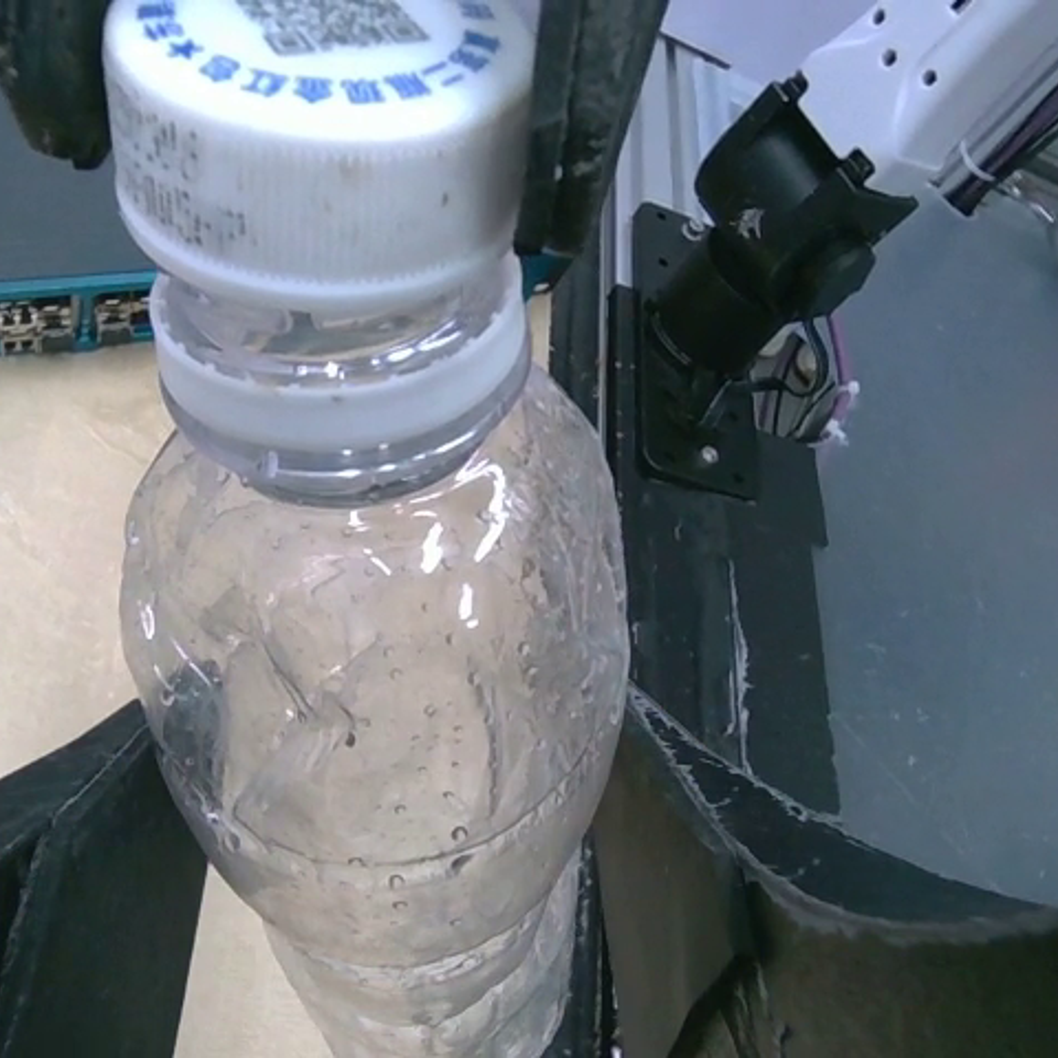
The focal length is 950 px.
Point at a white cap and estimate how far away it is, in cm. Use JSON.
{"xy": [316, 115], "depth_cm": 5.7}
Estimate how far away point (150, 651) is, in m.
0.097
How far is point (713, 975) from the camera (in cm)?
7.2
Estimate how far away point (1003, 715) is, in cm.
49.2
